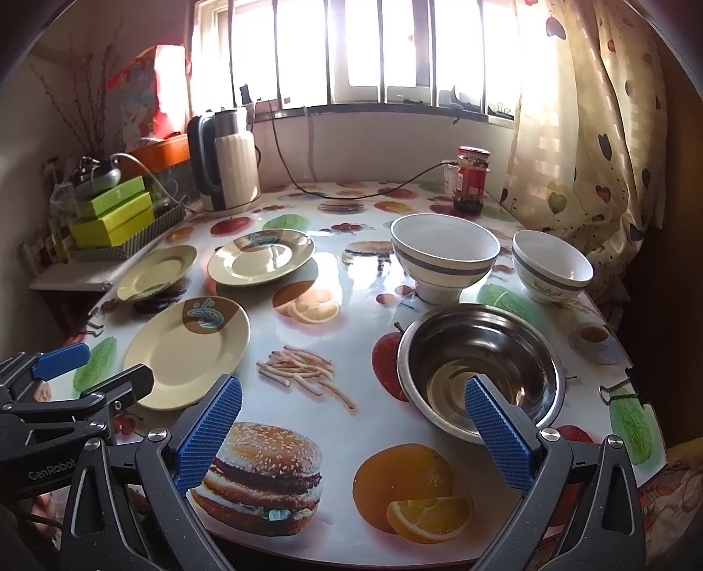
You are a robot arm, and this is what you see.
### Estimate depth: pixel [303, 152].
0.662 metres.

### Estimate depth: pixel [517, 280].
0.308 metres.

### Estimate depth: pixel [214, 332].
0.248 metres.

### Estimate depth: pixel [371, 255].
0.361 metres.

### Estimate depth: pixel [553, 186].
0.445 metres.

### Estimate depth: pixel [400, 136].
0.615 metres.

